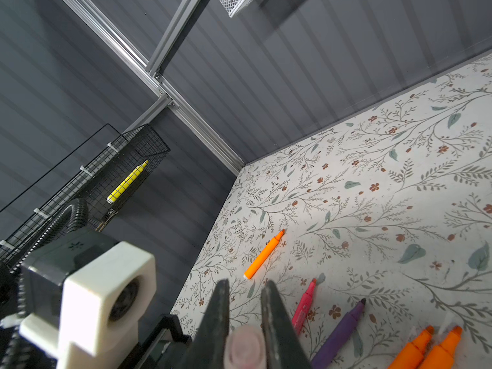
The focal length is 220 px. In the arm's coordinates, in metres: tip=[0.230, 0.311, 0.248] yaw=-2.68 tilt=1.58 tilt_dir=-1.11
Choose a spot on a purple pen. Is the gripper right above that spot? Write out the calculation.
Purple pen: pixel (348, 323)
Going straight down, the gripper lands: below the picture
Gap right in the picture ~ -0.032 m
Gap up in the picture ~ 0.096 m
Picture right, in the arm's axes = (cos(yaw), sin(yaw)) = (cos(-2.68), sin(-2.68)) = (-0.895, -0.445)
Picture up, in the arm's axes = (-sin(yaw), cos(yaw)) = (0.445, -0.895)
Move = gap right * picture right + gap up * picture up = -0.032 * (-0.895, -0.445) + 0.096 * (0.445, -0.895) = (0.071, -0.072) m
Goal = tip + move = (0.230, 0.311) + (0.071, -0.072) = (0.301, 0.239) m
Length of the move = sqrt(0.071**2 + (-0.072)**2) = 0.101 m
Lined up (within 0.02 m)? 0.101 >= 0.02, so no
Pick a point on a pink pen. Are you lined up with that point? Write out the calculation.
Pink pen: pixel (302, 310)
Going straight down, the gripper lands: below the picture
Gap right in the picture ~ -0.087 m
Gap up in the picture ~ 0.136 m
Picture right, in the arm's axes = (cos(yaw), sin(yaw)) = (cos(-2.68), sin(-2.68)) = (-0.895, -0.445)
Picture up, in the arm's axes = (-sin(yaw), cos(yaw)) = (0.445, -0.895)
Move = gap right * picture right + gap up * picture up = -0.087 * (-0.895, -0.445) + 0.136 * (0.445, -0.895) = (0.138, -0.083) m
Goal = tip + move = (0.230, 0.311) + (0.138, -0.083) = (0.368, 0.228) m
Length of the move = sqrt(0.138**2 + (-0.083)**2) = 0.161 m
Lined up (within 0.02 m)? 0.161 >= 0.02, so no
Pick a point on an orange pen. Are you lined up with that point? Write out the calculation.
Orange pen: pixel (274, 241)
Going straight down, the gripper lands: below the picture
Gap right in the picture ~ -0.113 m
Gap up in the picture ~ 0.280 m
Picture right, in the arm's axes = (cos(yaw), sin(yaw)) = (cos(-2.68), sin(-2.68)) = (-0.895, -0.445)
Picture up, in the arm's axes = (-sin(yaw), cos(yaw)) = (0.445, -0.895)
Move = gap right * picture right + gap up * picture up = -0.113 * (-0.895, -0.445) + 0.280 * (0.445, -0.895) = (0.226, -0.200) m
Goal = tip + move = (0.230, 0.311) + (0.226, -0.200) = (0.456, 0.111) m
Length of the move = sqrt(0.226**2 + (-0.200)**2) = 0.302 m
Lined up (within 0.02 m)? 0.302 >= 0.02, so no
